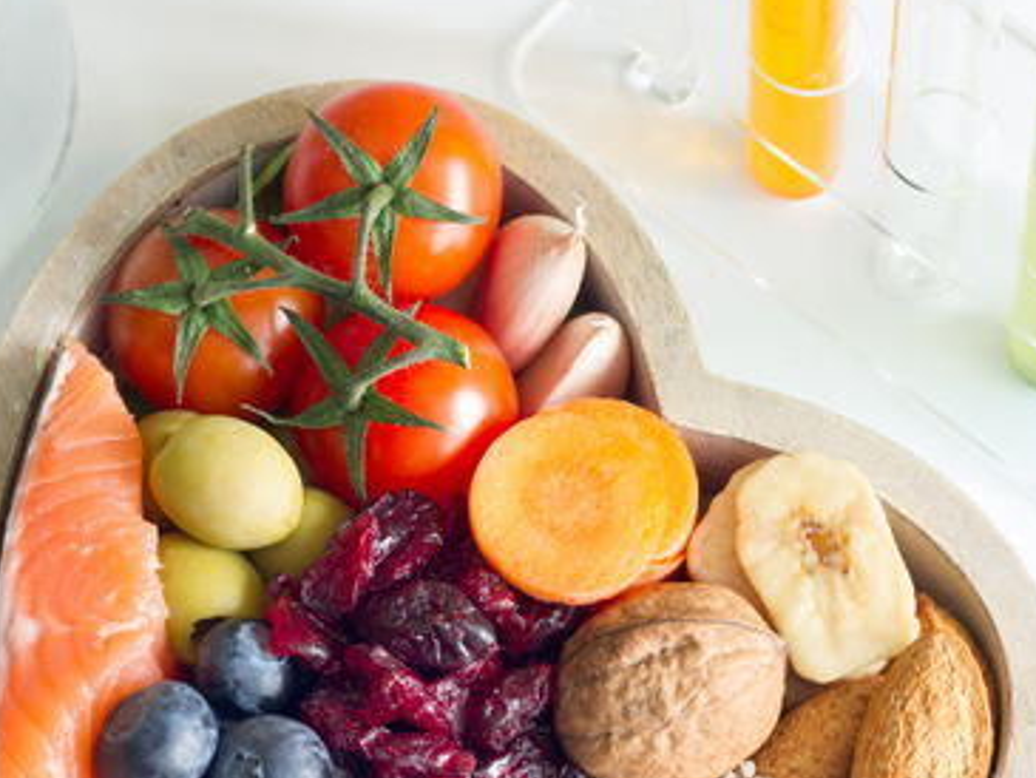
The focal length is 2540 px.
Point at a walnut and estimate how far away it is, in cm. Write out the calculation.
Location: (671, 688)
Opposite edges: (557, 733), (781, 640)
Span in the image = sqrt((781 - 557)^2 + (733 - 640)^2) = 243 px
Real span: about 3.8 cm
Depth = focal length * real span / span in the image = 2540 * 3.8 / 243 = 39.7 cm
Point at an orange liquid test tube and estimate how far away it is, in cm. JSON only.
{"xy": [798, 7], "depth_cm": 42.0}
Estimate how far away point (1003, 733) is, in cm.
39.5
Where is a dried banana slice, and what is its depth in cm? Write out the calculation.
Location: (824, 566)
Opposite edges: (776, 458), (869, 665)
Span in the image = sqrt((869 - 776)^2 + (665 - 458)^2) = 227 px
Real span: about 3.7 cm
Depth = focal length * real span / span in the image = 2540 * 3.7 / 227 = 41.4 cm
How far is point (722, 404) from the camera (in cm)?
41.9
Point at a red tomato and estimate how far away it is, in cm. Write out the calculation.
Location: (424, 396)
Opposite edges: (305, 458), (512, 376)
Span in the image = sqrt((512 - 305)^2 + (458 - 376)^2) = 223 px
Real span: about 3.7 cm
Depth = focal length * real span / span in the image = 2540 * 3.7 / 223 = 42.1 cm
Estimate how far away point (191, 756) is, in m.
0.39
